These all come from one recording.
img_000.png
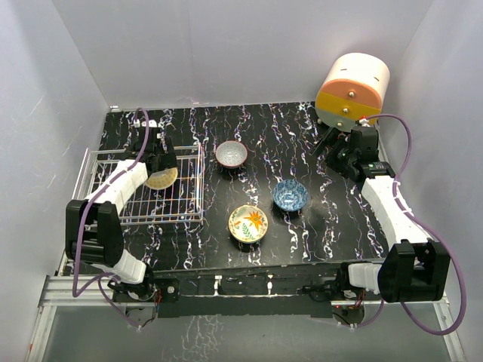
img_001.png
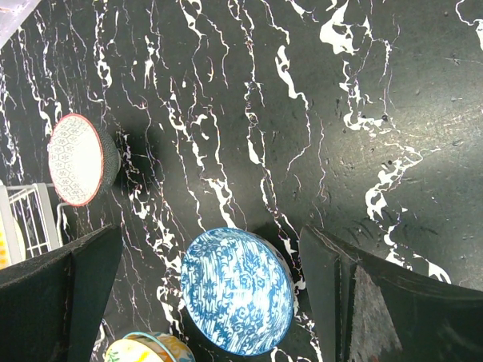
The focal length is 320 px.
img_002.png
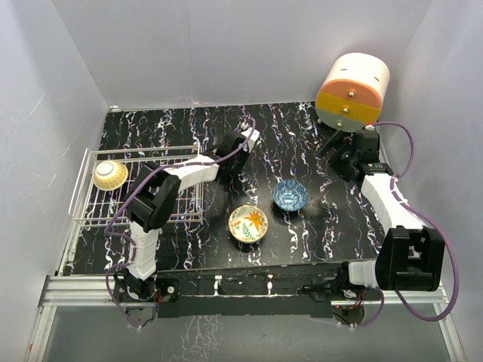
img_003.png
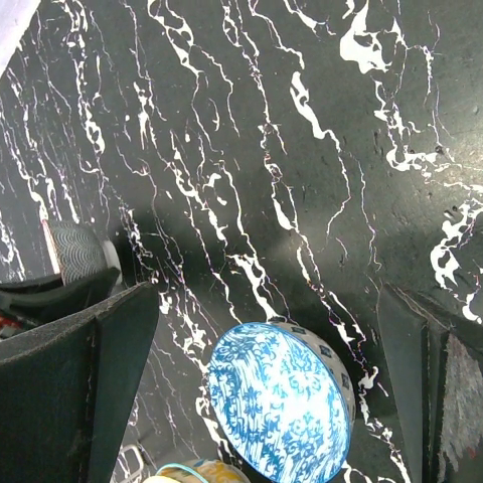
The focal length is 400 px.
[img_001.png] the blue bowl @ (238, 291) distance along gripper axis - 0.050 metres
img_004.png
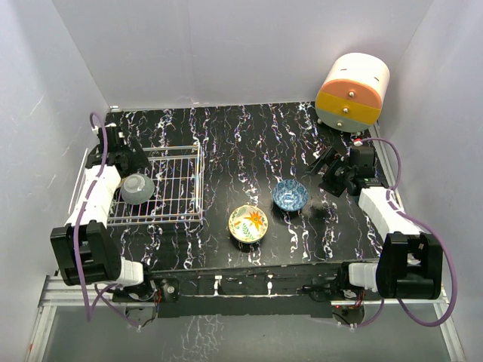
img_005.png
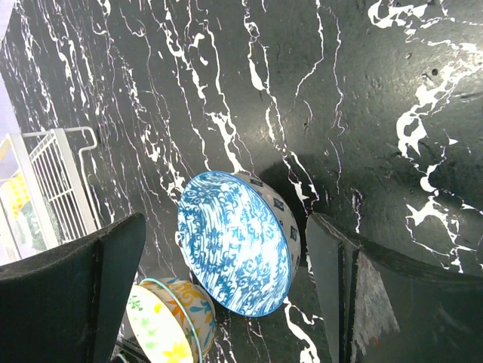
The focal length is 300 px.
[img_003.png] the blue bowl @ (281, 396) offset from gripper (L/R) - Right 0.002 metres
